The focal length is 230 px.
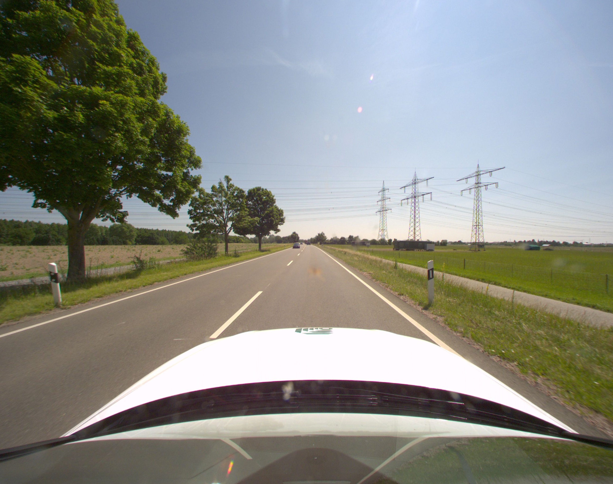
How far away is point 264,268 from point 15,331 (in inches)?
394

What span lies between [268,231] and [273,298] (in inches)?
1242

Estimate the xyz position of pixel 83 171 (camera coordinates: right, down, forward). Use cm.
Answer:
(-665, -200, 672)

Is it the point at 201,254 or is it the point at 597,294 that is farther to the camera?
the point at 201,254

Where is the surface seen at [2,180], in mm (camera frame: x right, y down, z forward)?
(-11044, -2127, 8224)

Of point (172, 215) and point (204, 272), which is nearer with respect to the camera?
point (204, 272)

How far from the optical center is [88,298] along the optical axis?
6305 millimetres

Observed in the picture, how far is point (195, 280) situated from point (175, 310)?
4453mm

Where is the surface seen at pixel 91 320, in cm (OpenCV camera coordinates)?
(-441, 158, 463)

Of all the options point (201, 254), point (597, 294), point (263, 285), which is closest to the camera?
point (263, 285)

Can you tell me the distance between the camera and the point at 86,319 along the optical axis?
15.2 ft

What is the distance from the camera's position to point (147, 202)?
47.1 ft

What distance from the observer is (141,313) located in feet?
16.3

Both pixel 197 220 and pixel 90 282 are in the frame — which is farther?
pixel 197 220

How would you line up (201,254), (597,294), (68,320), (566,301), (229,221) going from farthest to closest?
(229,221)
(201,254)
(597,294)
(566,301)
(68,320)

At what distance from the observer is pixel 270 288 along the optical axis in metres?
7.53

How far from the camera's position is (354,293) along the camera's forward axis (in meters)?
6.63

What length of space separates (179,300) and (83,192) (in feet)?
21.6

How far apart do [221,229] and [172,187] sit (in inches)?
513

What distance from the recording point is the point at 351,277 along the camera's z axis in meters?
9.71

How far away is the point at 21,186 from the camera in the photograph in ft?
25.0

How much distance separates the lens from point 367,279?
9.26 m

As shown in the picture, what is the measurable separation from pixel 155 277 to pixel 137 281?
3.04 feet
